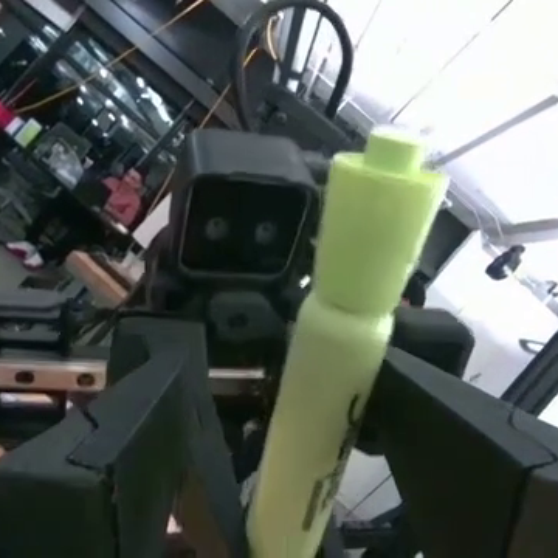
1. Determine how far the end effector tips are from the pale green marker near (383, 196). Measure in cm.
~4.9 cm
